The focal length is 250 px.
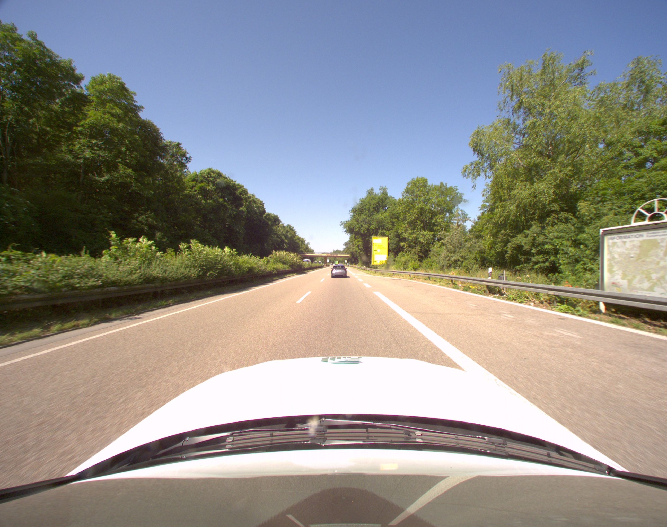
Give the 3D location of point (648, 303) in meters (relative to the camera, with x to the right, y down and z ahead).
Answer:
(7.24, 0.96, 5.81)

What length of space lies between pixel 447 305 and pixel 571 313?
343 centimetres

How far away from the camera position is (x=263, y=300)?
10.6 meters

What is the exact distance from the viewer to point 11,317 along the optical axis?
18.3ft

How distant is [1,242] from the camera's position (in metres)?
17.0

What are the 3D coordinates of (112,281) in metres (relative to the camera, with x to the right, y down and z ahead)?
(-6.77, 0.58, 7.49)

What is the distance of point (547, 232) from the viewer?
12.9m

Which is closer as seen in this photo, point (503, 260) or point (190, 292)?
point (190, 292)

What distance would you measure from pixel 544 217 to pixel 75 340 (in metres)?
18.1

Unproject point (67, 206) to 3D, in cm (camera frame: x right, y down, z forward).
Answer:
(-2237, -452, 2060)

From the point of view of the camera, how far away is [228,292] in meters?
13.9

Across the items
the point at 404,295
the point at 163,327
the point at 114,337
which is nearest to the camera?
the point at 114,337

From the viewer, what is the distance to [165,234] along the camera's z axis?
99.1 feet

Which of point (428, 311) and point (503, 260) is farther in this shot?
point (503, 260)

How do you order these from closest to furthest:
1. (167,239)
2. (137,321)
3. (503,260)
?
(137,321) < (503,260) < (167,239)

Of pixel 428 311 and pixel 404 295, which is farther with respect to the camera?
pixel 404 295

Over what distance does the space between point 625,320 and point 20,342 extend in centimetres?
1356

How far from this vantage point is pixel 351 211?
50.8 m

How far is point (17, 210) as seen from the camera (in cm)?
1693

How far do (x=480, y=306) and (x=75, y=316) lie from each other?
12.0 metres

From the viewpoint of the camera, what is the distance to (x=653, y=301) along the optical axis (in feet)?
18.9

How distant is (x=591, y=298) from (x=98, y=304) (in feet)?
47.6

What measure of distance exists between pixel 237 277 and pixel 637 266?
1772 centimetres
